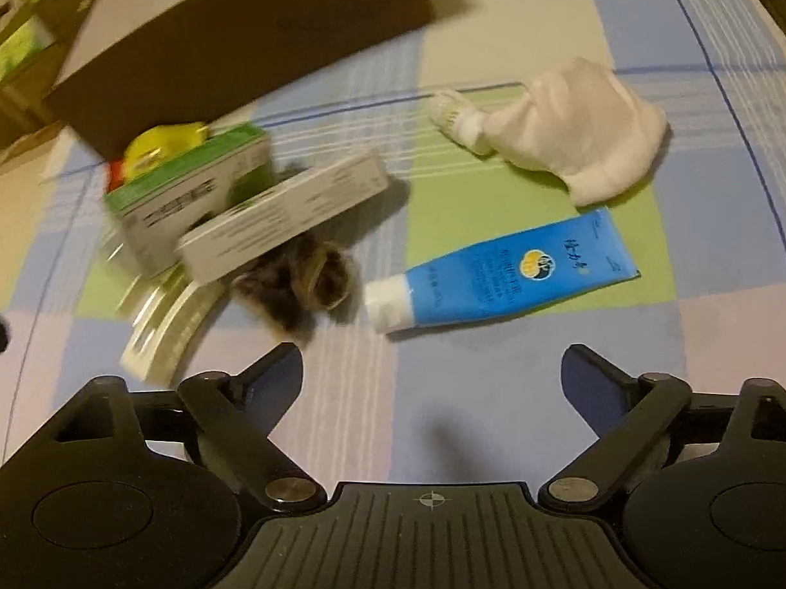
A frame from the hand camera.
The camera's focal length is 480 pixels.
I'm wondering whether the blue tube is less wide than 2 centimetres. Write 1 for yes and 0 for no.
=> 0
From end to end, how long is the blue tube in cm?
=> 14.2 centimetres
